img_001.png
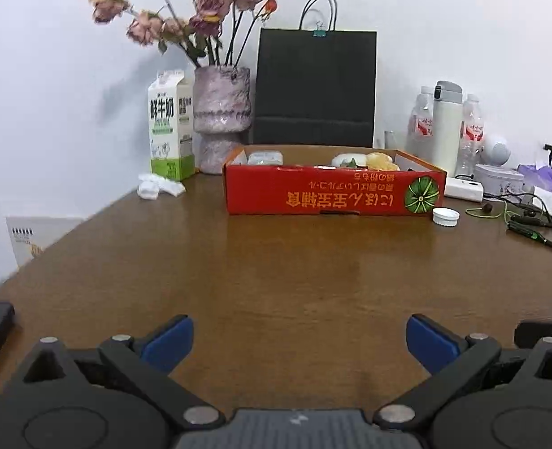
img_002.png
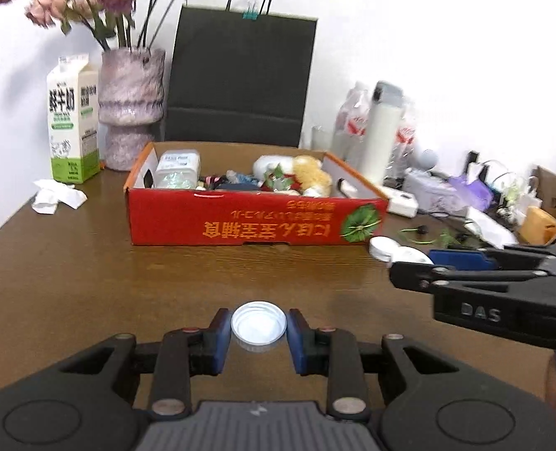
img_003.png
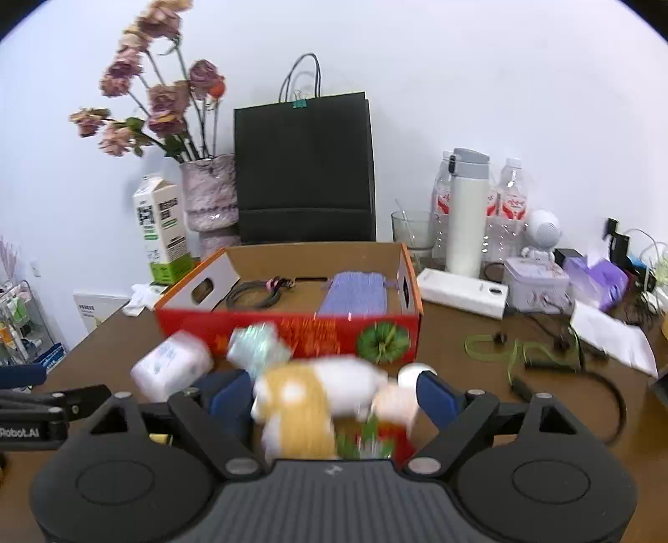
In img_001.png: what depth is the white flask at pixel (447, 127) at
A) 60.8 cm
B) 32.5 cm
A

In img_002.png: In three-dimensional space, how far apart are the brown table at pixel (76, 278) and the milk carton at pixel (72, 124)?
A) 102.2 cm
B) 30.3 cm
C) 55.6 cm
B

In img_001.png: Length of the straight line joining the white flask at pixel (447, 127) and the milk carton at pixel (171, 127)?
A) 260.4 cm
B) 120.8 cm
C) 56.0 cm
C

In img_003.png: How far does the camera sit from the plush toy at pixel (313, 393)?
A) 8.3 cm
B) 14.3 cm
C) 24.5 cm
C

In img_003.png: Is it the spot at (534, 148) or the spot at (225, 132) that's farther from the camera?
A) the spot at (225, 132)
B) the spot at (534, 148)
A

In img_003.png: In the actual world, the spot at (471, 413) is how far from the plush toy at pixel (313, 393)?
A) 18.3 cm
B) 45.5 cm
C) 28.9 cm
A

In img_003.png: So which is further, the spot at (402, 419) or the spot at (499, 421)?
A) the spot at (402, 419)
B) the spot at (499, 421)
A

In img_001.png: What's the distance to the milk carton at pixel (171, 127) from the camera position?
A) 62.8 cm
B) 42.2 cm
A

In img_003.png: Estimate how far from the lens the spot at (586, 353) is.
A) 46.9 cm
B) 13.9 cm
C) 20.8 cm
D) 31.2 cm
D

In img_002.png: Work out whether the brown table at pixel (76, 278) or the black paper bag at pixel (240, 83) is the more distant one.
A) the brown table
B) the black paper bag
B

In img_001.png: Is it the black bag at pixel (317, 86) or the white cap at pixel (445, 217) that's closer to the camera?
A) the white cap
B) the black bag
A

